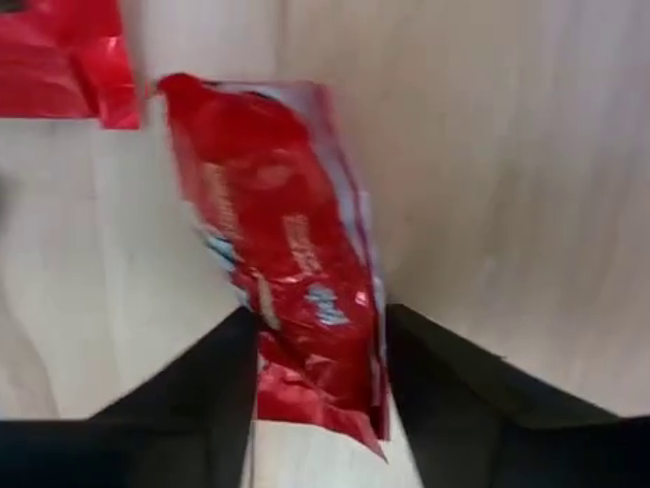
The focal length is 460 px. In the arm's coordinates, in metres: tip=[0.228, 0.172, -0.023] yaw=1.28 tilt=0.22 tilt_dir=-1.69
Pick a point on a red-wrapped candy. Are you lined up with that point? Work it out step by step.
Red-wrapped candy: pixel (298, 267)
Where the gripper would land: (333, 328)
Error right in the picture ≈ -0.004 m
Error up in the picture ≈ 0.025 m
Picture right, in the arm's axes = (cos(yaw), sin(yaw)) = (cos(1.28), sin(1.28)) = (0.287, 0.958)
Picture up, in the arm's axes = (-sin(yaw), cos(yaw)) = (-0.958, 0.287)
Move = error right × picture right + error up × picture up = -0.004 × (0.287, 0.958) + 0.025 × (-0.958, 0.287) = (-0.025, 0.003) m
Goal = tip + move = (0.228, 0.172) + (-0.025, 0.003) = (0.203, 0.175) m
Length of the move = √((-0.025)² + 0.003²) = 0.025 m
Lined up (within 0.02 m)? 0.025 ≥ 0.02, so no
